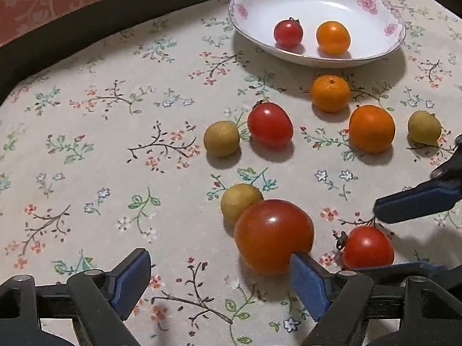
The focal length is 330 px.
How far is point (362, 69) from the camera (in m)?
0.283
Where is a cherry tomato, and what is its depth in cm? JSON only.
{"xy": [273, 230], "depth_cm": 16.7}
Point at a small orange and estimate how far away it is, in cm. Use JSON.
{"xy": [371, 126], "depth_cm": 21.6}
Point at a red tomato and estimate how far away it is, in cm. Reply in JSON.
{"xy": [368, 248], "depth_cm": 16.7}
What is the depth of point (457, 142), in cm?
15.3
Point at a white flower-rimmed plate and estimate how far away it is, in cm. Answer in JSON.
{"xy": [312, 0], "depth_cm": 34.4}
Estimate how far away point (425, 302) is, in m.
0.076
